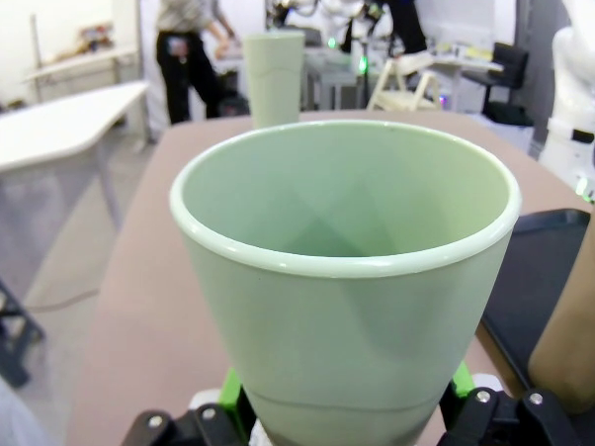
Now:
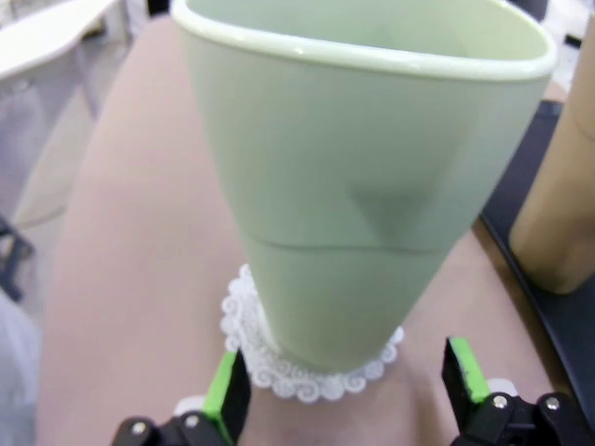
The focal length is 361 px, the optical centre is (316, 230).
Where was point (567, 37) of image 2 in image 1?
[575, 132]
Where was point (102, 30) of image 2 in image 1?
[121, 121]
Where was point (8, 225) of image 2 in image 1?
[20, 307]
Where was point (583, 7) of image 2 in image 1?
[589, 98]
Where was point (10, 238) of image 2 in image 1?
[21, 320]
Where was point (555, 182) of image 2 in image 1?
[574, 318]
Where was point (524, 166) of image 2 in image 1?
[541, 287]
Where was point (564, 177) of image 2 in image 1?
[582, 313]
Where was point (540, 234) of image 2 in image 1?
[558, 366]
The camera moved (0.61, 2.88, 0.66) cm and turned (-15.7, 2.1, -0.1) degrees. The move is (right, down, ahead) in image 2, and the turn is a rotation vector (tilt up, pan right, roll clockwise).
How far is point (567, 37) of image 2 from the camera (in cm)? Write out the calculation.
Same point in image 1: (575, 132)
Lens distortion: too large to triangulate
Depth by eye ≈ 49.4 cm
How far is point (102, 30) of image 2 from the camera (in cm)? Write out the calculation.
Same point in image 1: (121, 121)
Lens distortion: too large to triangulate
Depth by eye ≈ 258.9 cm
